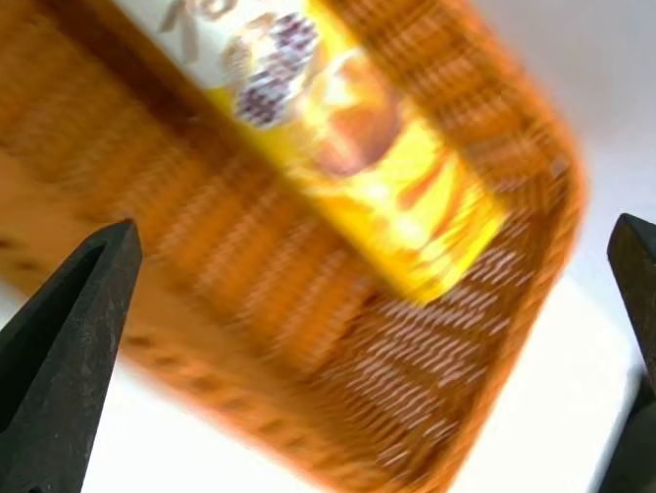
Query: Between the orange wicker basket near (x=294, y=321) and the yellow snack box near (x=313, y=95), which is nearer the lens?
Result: The yellow snack box
